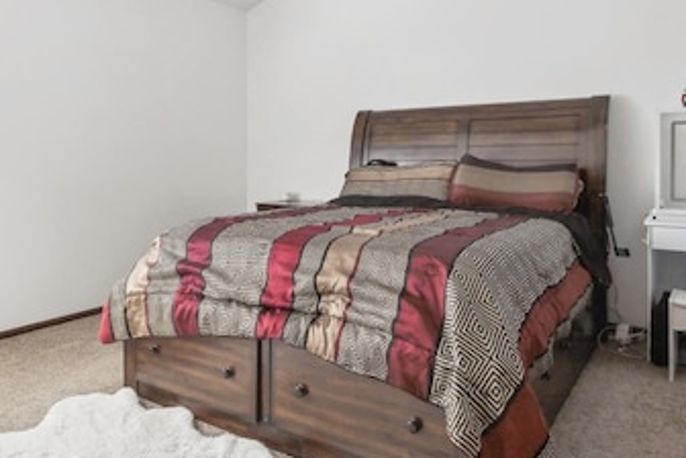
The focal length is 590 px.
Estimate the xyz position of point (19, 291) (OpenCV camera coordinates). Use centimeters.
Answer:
(-200, 38, 349)

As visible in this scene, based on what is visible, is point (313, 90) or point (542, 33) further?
point (313, 90)

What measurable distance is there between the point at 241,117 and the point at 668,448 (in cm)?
390

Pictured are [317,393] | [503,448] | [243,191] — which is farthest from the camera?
[243,191]

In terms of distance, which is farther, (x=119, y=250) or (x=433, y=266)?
(x=119, y=250)

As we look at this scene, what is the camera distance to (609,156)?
3.84m

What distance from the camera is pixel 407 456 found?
188 centimetres

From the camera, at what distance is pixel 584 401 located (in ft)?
9.17

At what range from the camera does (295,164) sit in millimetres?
4991

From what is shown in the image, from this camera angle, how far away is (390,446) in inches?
74.9

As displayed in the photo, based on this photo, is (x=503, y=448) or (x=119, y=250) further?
(x=119, y=250)

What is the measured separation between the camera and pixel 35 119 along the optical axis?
348 centimetres

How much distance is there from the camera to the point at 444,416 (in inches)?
70.6

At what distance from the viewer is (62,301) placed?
12.4ft

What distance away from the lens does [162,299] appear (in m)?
2.36

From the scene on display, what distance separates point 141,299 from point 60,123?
185 centimetres

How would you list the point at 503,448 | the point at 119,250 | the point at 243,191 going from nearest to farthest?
the point at 503,448
the point at 119,250
the point at 243,191

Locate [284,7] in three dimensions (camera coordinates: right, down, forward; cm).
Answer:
(-51, -189, 489)

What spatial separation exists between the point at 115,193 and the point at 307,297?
256 cm

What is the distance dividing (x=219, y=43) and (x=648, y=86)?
315 cm

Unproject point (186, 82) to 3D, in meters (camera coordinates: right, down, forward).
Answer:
(-1.26, -1.17, 4.55)

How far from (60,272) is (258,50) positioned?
2.55 meters

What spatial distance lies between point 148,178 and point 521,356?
321 centimetres
